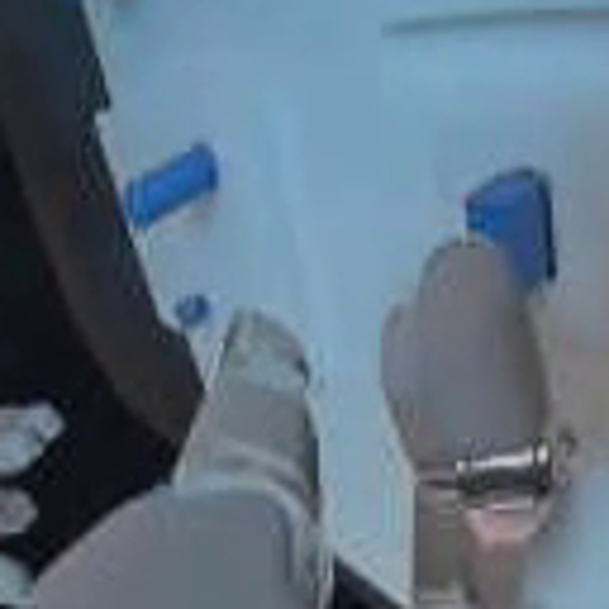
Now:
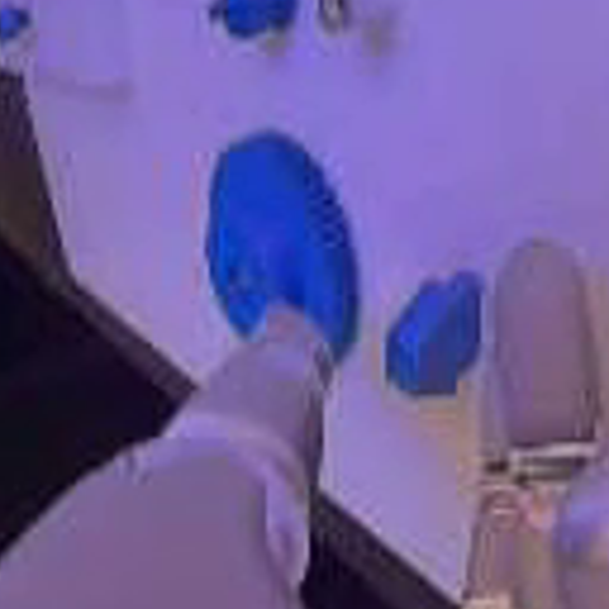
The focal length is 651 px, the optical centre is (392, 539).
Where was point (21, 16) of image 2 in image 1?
[199, 306]
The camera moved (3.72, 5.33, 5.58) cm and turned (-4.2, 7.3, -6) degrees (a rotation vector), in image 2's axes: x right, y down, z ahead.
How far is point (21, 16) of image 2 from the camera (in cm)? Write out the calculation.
In image 1: (199, 306)
Lens distortion: too large to triangulate
Estimated depth ≈ 21.7 cm
